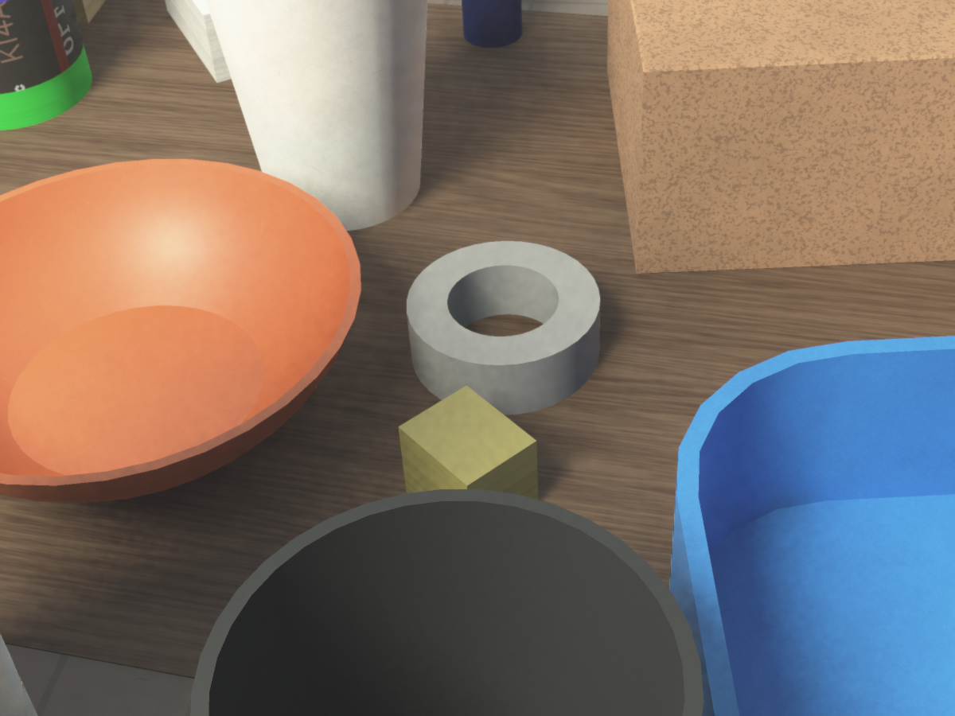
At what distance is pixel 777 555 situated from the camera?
341 mm

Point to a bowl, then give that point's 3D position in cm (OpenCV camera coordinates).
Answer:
(160, 322), at (-9.6, -1.1, 41.8)

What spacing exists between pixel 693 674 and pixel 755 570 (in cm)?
11.9

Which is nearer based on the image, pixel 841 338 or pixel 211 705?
pixel 211 705

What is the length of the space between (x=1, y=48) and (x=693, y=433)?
0.31 metres

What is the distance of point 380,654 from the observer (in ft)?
0.89

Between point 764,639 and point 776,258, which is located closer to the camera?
point 764,639

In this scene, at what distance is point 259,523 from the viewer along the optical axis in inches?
14.24

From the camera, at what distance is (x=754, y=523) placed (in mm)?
349

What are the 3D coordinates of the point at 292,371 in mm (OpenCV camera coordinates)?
(-52, 4, 388)

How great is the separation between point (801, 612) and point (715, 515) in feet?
0.10

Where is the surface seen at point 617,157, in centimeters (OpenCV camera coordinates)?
(4.9, -7.0, 47.9)

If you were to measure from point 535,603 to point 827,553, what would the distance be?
108mm

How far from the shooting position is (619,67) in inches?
18.20

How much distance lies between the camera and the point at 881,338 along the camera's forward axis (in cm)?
40.3

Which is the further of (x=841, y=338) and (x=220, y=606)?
(x=841, y=338)

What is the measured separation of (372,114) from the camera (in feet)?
1.39

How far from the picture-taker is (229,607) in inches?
9.41
